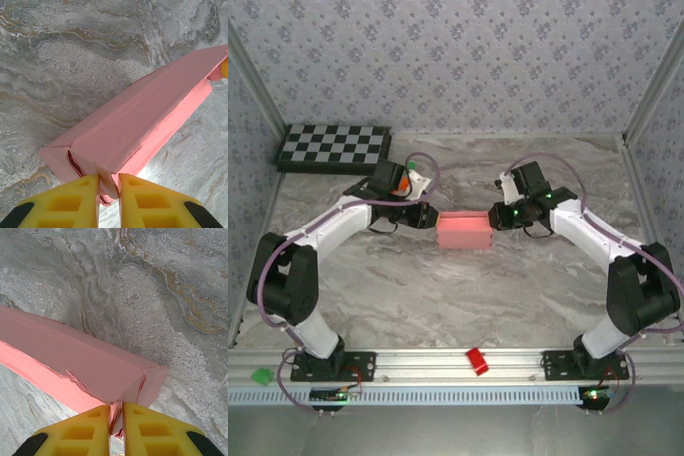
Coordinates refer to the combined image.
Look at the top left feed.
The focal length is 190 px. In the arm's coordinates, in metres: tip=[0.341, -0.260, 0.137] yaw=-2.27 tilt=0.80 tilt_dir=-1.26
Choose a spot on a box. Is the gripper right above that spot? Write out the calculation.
Box: at (141, 118)
Going straight down, the gripper lands at: (104, 183)
Error right in the picture ≈ 0.025 m
Error up in the picture ≈ 0.035 m
Picture right, in the arm's axes = (cos(yaw), sin(yaw)) = (cos(-2.27), sin(-2.27)) = (-0.644, -0.765)
Picture up, in the arm's axes = (-sin(yaw), cos(yaw)) = (0.765, -0.644)
Move = error right × picture right + error up × picture up = 0.025 × (-0.644, -0.765) + 0.035 × (0.765, -0.644) = (0.011, -0.042) m
Goal = tip + move = (0.341, -0.260) + (0.011, -0.042) = (0.352, -0.302) m
Length of the move = √(0.011² + (-0.042)²) = 0.043 m
Lined up (within 0.02 m)? 0.043 ≥ 0.02, so no
